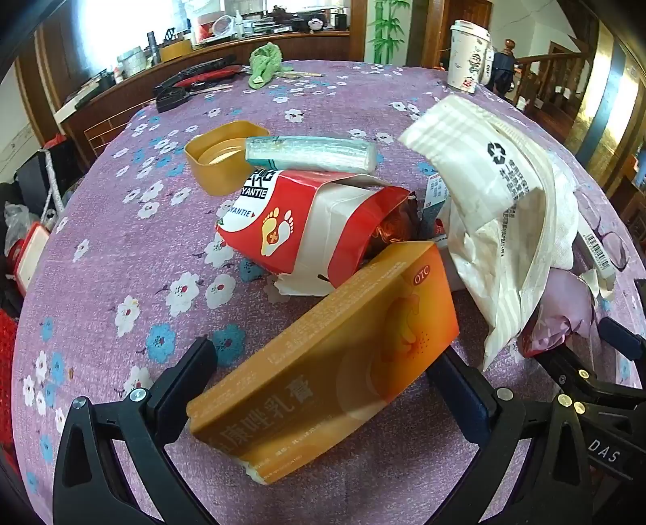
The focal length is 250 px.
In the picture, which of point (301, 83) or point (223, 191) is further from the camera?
point (301, 83)

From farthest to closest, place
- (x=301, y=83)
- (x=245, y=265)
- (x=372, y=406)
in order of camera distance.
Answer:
1. (x=301, y=83)
2. (x=245, y=265)
3. (x=372, y=406)

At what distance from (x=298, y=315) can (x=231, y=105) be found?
13.09 inches

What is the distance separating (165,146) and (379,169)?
0.824 ft

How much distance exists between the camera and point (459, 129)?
0.163ft

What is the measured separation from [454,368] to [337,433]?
0.168 ft

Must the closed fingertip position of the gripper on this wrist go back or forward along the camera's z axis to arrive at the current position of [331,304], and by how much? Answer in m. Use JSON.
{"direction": "back", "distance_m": 0.052}

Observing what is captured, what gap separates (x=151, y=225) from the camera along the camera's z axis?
15.9 centimetres

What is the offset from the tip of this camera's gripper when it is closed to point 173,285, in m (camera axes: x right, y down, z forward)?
(-0.090, -0.025, 0.001)

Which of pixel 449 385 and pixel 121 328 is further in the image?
pixel 121 328

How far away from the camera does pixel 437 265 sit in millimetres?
86

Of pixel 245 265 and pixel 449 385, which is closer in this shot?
pixel 449 385

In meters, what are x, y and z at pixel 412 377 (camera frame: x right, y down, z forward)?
(0.036, 0.043, 0.086)

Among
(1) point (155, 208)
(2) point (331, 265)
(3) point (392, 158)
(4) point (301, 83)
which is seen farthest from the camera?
(4) point (301, 83)

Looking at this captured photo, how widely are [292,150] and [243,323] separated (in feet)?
0.32

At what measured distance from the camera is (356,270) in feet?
0.31

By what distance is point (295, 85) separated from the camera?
0.34 metres

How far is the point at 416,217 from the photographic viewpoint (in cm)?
12.5

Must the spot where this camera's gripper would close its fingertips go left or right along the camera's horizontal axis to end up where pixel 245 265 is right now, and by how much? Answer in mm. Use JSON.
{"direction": "left", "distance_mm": 44}

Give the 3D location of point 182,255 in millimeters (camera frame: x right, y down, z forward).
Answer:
(-90, -9, 144)

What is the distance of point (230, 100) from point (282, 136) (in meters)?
0.28

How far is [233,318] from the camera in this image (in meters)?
0.12

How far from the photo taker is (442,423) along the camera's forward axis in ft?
0.30

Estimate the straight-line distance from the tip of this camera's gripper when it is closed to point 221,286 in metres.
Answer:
0.06

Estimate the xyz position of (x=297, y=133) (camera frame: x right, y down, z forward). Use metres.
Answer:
(-0.024, -0.137, 0.225)

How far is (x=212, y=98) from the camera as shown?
325 millimetres

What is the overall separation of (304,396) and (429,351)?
5.4 centimetres
